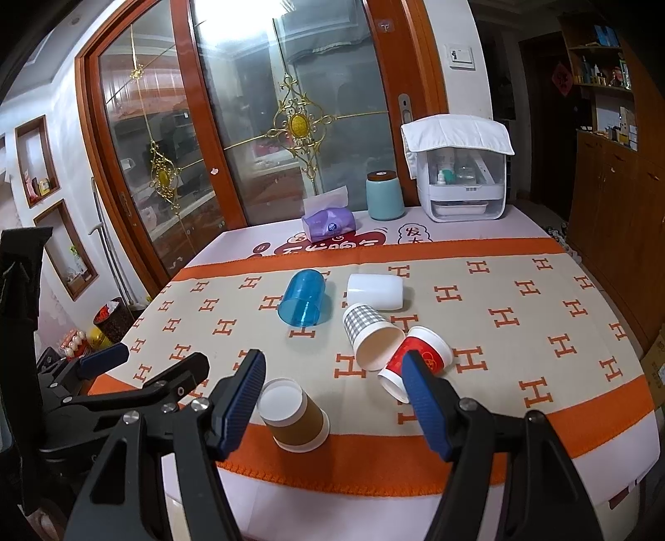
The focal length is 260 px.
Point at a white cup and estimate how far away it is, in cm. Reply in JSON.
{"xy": [382, 291], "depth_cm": 39.9}
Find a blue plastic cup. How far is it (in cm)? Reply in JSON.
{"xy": [299, 308], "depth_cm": 41.8}
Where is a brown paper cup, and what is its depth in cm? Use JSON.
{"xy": [299, 425], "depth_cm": 23.0}
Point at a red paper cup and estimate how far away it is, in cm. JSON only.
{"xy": [435, 352], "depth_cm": 27.3}
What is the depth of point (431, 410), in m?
0.080
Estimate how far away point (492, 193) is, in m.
0.561
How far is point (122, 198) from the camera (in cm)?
94.5
